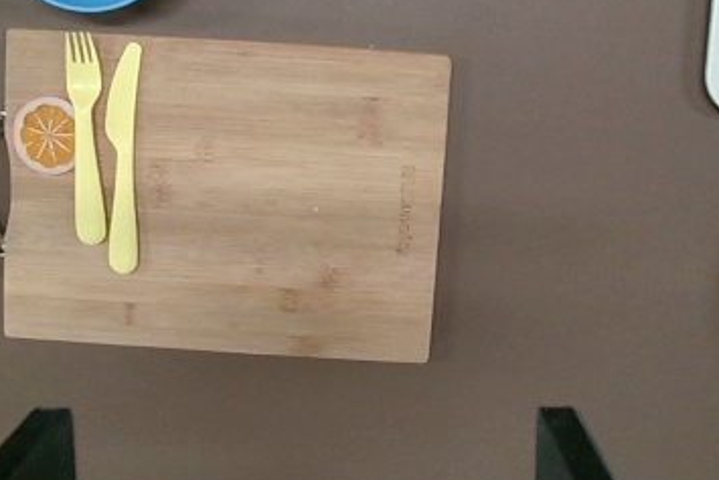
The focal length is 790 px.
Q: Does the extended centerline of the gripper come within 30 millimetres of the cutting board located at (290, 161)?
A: No.
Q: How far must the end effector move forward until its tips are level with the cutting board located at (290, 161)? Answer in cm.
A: Something like 42.5 centimetres.
